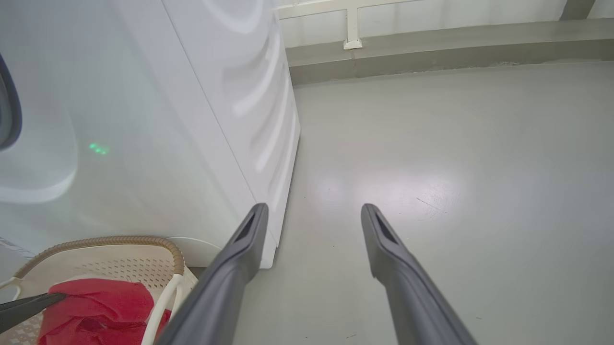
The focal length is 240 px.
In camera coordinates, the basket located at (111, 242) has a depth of 13.0 inches.
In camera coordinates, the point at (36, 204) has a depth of 11.7 inches.
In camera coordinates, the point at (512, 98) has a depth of 24.2 inches.
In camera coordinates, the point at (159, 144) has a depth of 7.7 inches.
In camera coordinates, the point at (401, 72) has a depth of 31.9 inches.
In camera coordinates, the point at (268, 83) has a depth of 15.3 inches.
